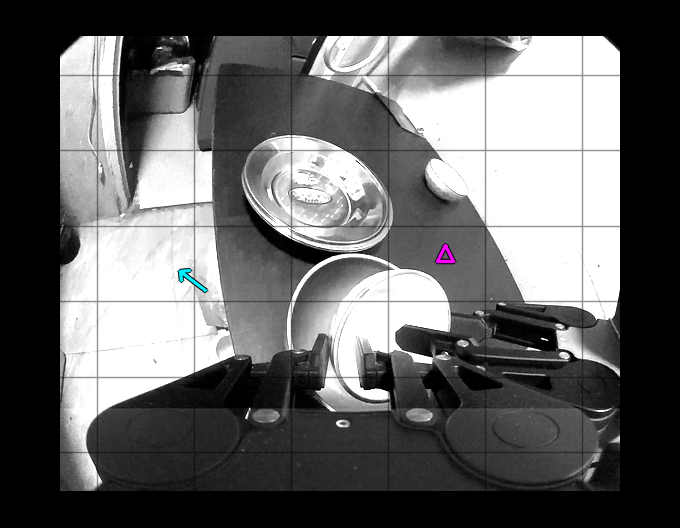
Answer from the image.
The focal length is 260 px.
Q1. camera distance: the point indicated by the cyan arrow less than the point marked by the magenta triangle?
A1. No

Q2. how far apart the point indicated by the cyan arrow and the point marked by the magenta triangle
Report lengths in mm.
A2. 924

